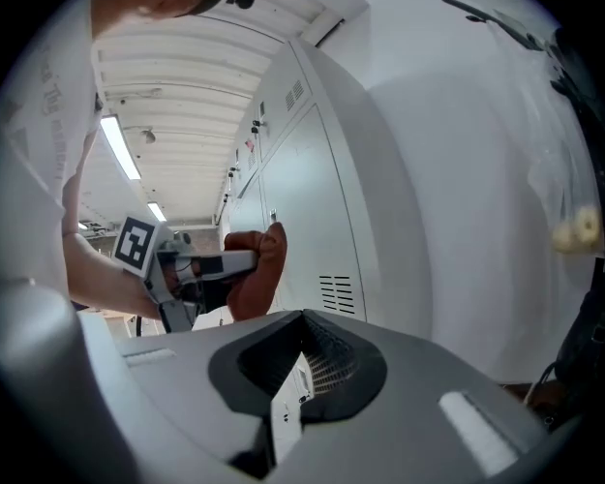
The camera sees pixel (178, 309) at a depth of 13.8 cm.
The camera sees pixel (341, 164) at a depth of 19.7 cm.
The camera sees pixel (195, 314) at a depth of 15.0 cm.
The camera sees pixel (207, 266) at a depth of 15.4 cm.
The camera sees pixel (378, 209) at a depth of 18.2 cm.
